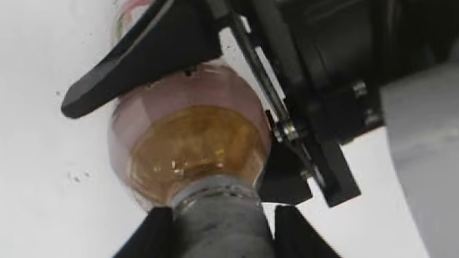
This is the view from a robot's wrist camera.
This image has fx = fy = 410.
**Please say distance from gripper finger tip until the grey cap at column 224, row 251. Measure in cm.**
Measured from the fingertips, the grey cap at column 224, row 251 is 1.4 cm away.

